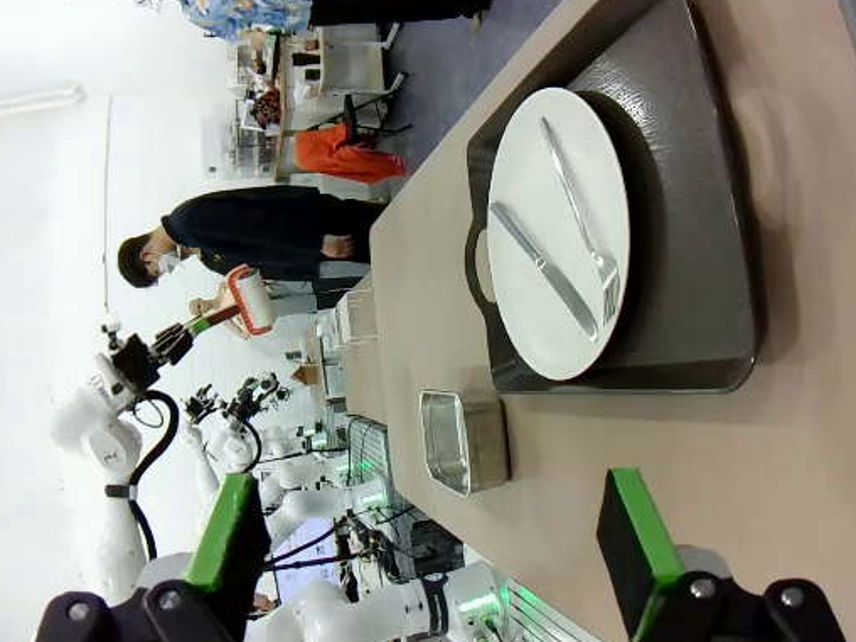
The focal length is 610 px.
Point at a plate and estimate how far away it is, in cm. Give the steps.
Location: (545, 331)
Endpoints: (558, 88), (558, 379)
Size in pixels = 379 - 88 = 291 px
Actual size ~ 25.6 cm
Depth = focal length * actual size / size in pixels = 610 * 25.6 / 291 = 53.7 cm
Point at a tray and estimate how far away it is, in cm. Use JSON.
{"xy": [634, 54], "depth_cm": 41.8}
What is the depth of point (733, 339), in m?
0.355
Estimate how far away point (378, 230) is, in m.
1.274
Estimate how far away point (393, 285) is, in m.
1.186
